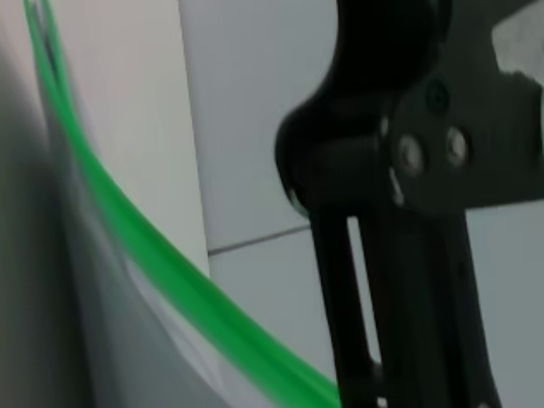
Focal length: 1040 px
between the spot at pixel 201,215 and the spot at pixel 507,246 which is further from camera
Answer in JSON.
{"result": "spot at pixel 201,215"}
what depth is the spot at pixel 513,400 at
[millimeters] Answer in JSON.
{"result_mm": 471}
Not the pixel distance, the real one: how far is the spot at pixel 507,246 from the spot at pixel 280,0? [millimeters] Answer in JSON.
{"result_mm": 226}
